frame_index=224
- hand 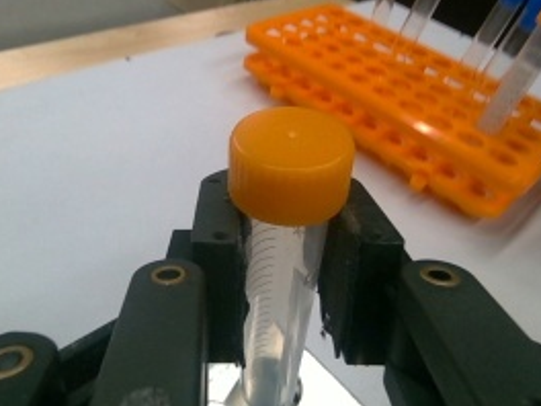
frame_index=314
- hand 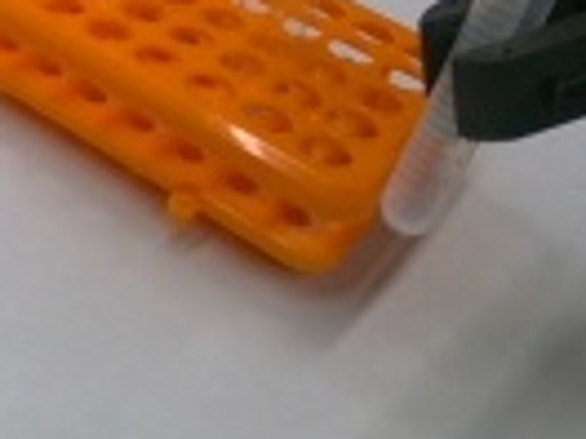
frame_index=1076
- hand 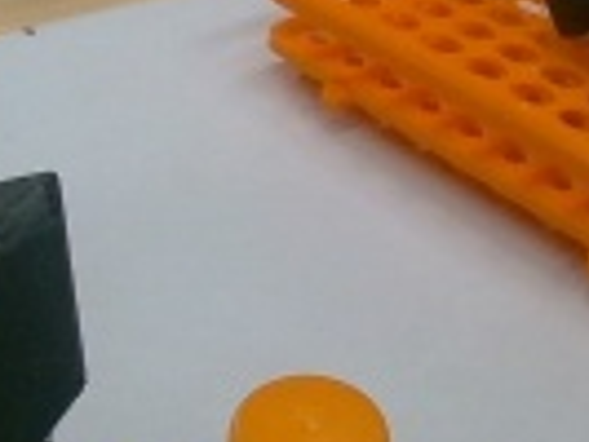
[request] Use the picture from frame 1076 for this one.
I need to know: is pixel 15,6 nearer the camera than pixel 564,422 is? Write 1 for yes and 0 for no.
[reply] 0
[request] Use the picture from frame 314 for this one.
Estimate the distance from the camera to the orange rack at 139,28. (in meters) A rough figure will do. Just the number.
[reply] 0.35
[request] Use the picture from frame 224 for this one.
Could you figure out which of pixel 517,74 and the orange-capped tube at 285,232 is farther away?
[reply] pixel 517,74
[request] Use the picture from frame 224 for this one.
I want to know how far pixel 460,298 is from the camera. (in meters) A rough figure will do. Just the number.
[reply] 0.07
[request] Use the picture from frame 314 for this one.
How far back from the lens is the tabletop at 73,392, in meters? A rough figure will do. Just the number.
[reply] 0.28
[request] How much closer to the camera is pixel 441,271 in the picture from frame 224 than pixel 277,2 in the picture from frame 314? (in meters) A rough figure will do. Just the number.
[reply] 0.31
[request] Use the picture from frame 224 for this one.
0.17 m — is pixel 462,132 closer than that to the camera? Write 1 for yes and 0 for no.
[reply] 0
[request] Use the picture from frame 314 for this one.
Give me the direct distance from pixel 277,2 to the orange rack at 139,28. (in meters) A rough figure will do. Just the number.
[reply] 0.07
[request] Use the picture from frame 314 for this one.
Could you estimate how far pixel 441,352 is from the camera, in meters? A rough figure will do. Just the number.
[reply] 0.34
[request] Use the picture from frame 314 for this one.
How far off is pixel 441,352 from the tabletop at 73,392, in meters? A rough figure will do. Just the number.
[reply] 0.13
